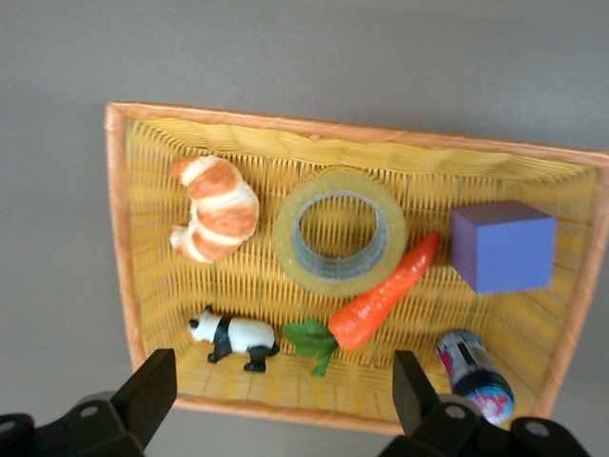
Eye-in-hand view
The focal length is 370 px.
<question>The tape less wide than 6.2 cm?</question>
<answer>no</answer>
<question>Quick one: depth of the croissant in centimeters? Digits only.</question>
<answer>30.7</answer>
